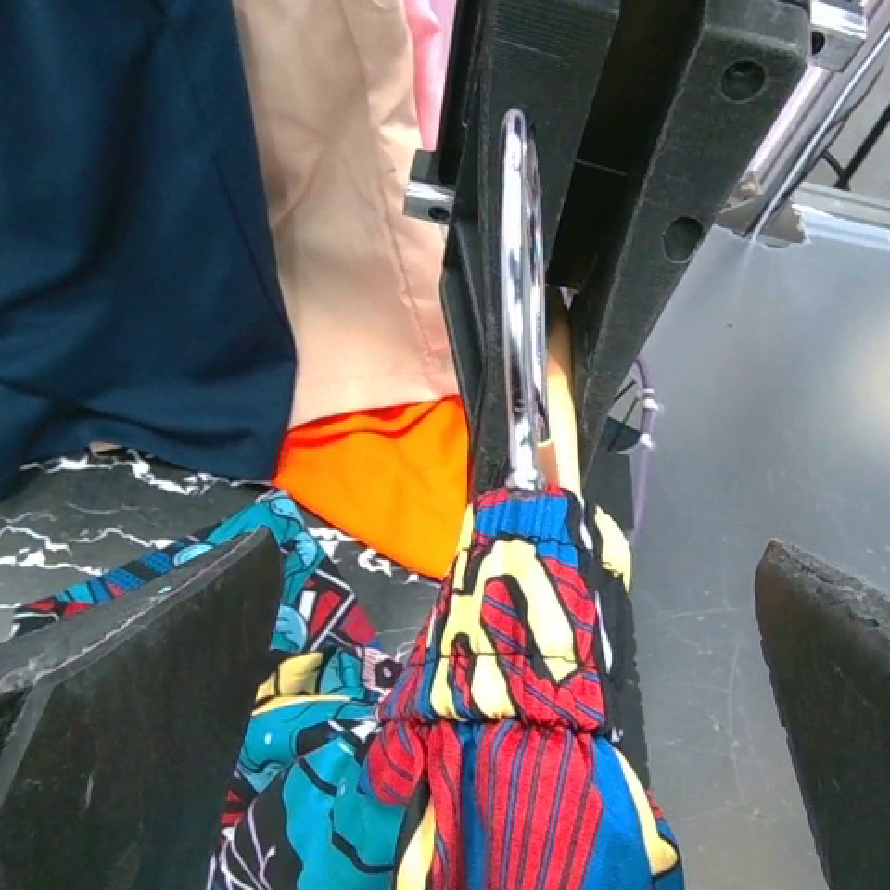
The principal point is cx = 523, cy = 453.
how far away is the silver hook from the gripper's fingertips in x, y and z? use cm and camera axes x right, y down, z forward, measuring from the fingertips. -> 0.2, -4.5, 0.8
